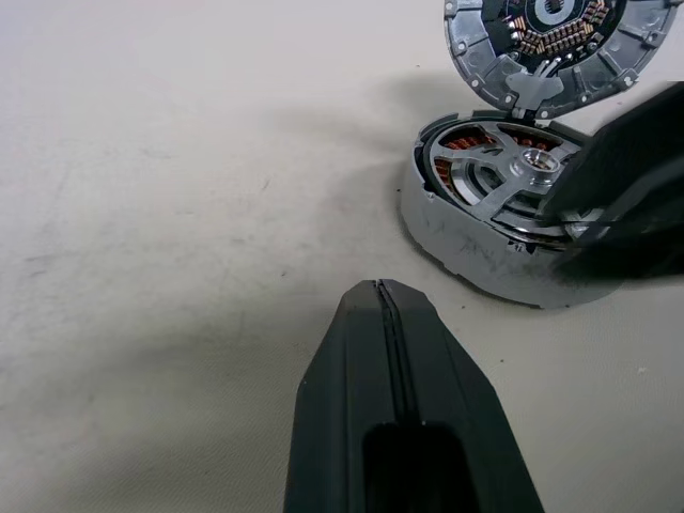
- Under 150 millimeters from the camera, the spot at pixel <149, 426>? Reply YES or NO.
- YES
- distance camera the spot at pixel <21, 437>
Reply in plain English.
- Roughly 106 millimeters.
- Compared with the spot at pixel <499, 434>, is the spot at pixel <265, 353> closer to the camera? Reply YES or NO.
- NO
